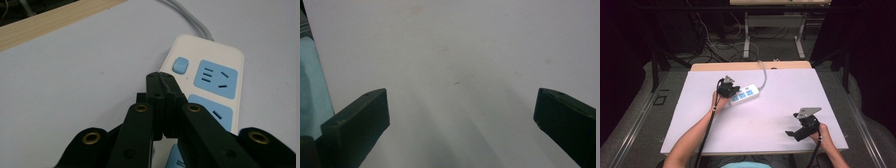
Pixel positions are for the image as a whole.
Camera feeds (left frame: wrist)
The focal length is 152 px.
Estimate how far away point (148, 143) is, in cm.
5.3
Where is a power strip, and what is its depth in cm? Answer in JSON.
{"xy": [205, 92], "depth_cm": 12.7}
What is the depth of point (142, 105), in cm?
7.5
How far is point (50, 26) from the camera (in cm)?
23.1
